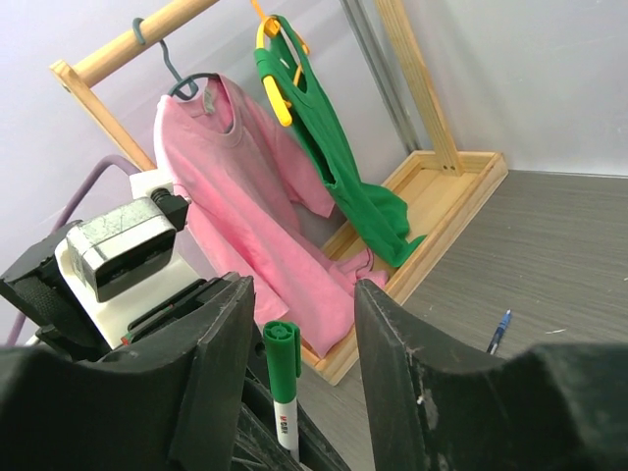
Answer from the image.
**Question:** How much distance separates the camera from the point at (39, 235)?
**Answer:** 580 millimetres

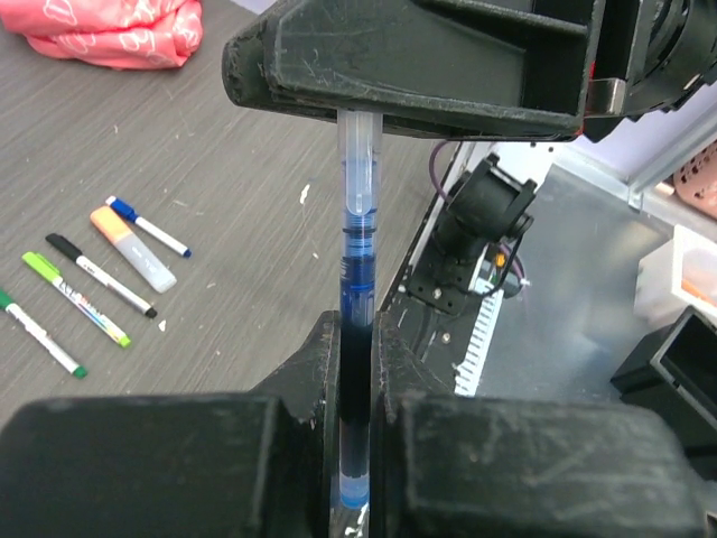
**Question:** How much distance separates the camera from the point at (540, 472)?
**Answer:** 31 millimetres

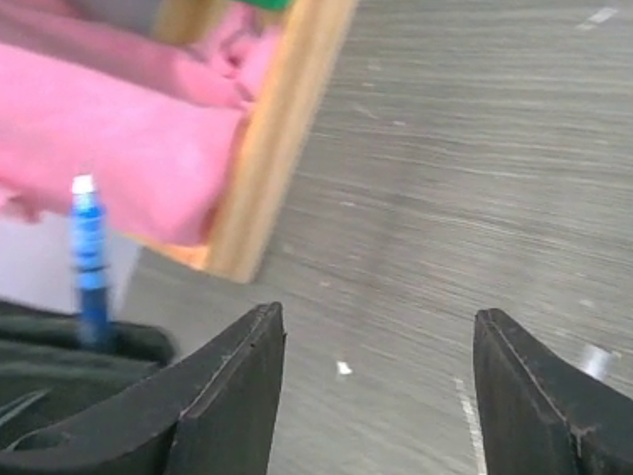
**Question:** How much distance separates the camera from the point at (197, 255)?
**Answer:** 543 millimetres

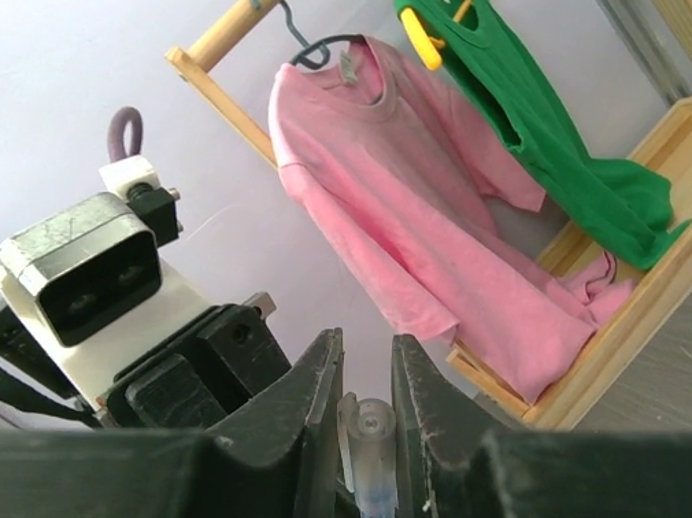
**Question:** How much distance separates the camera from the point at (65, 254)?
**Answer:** 171 millimetres

